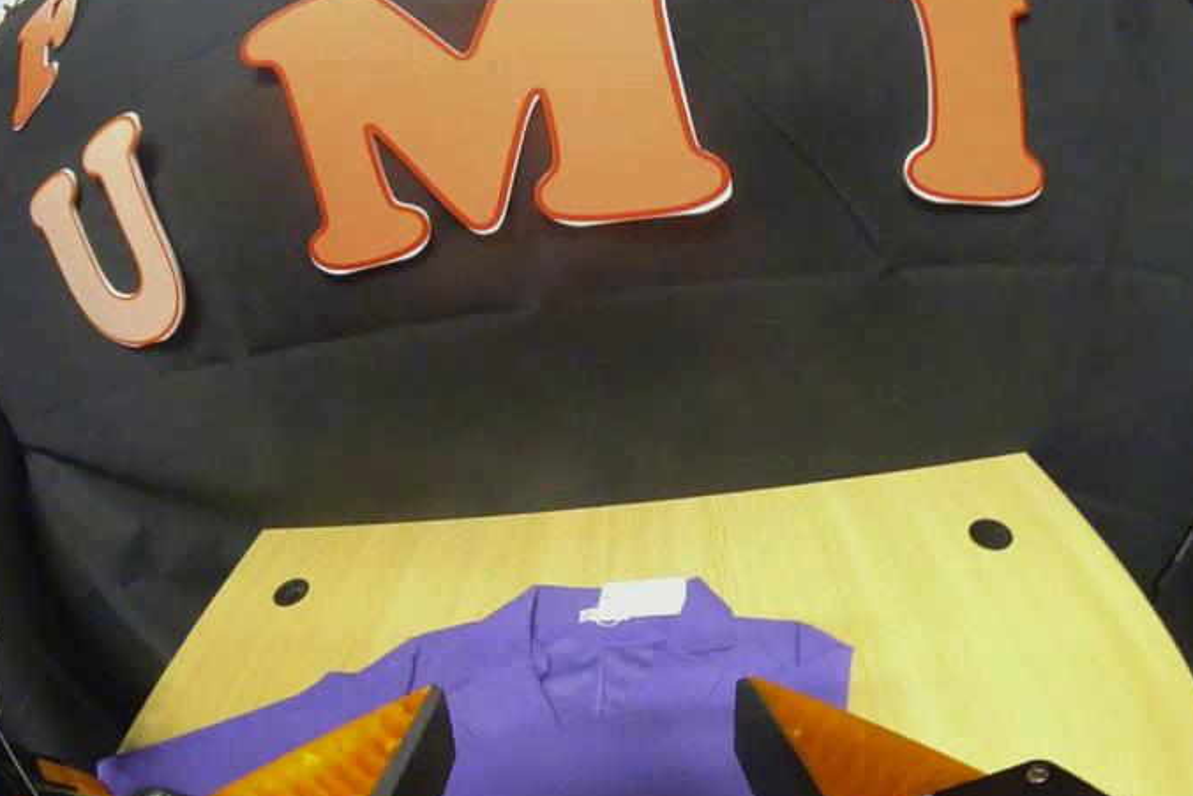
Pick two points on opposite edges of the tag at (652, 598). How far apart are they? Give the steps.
True size: about 8.9 cm
Endpoints: (595, 605), (685, 595)
Size in pixels = sqrt((685 - 595)^2 + (605 - 595)^2) = 91 px
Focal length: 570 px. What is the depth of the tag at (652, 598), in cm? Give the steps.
Depth = focal length * true size / size in pixels = 570 * 8.9 / 91 = 55.7 cm
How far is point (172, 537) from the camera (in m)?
0.76
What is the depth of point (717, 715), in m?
0.40
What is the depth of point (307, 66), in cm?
31.6
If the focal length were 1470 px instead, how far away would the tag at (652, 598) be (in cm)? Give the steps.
Depth = focal length * true size / size in pixels = 1470 * 8.9 / 91 = 143.8 cm
